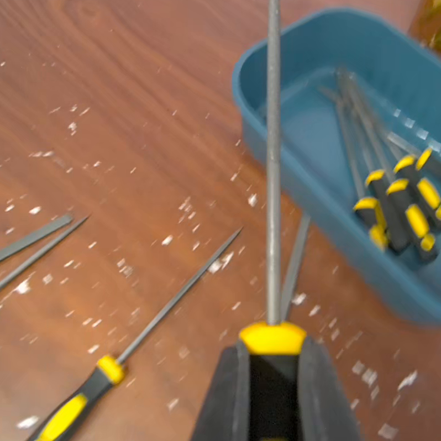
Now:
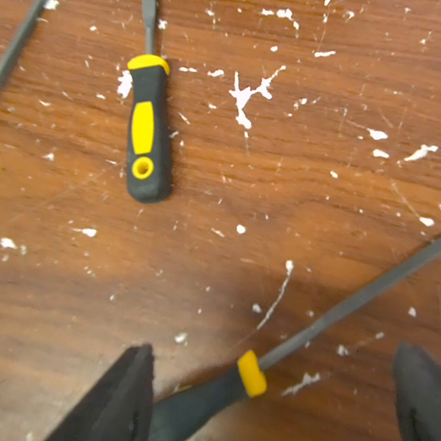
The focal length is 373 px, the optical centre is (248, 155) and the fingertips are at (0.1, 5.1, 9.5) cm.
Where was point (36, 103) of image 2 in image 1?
[176, 349]
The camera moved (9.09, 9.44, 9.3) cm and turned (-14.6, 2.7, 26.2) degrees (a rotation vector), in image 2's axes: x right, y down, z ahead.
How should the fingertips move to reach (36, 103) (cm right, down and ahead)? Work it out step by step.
Same point in image 1: (176, 349)
Lens distortion: small
With the camera's turn undone = (176, 349) rotated by (14.6, -2.7, -26.2) degrees = (231, 258)
Shift in x = 231 - 36 = 195 px
Pixels from centre = 231 - 248 = -17 px
Depth = (focal length * move right - pixels from centre * move ahead) / shift = (373 * 9.09 - (-17) * 9.3) / 195 = (3390.57 - (-158.1)) / 195 = 3548.67 / 195 = 18.2 cm
Right of the camera = (x - centre x) * depth / focal length = (36 - 248) * 18.2 / 373 = -10.3 cm
Down from the camera = (y - centre y) * depth / focal length = (103 - 155) * 18.2 / 373 = -2.5 cm
Offset = (right, down, depth) - fingertips = (-10.3, -2.5, 18.2) - (0.1, 5.1, 9.5) = (-10.4, -7.6, 8.7) cm
Between the fingers? no
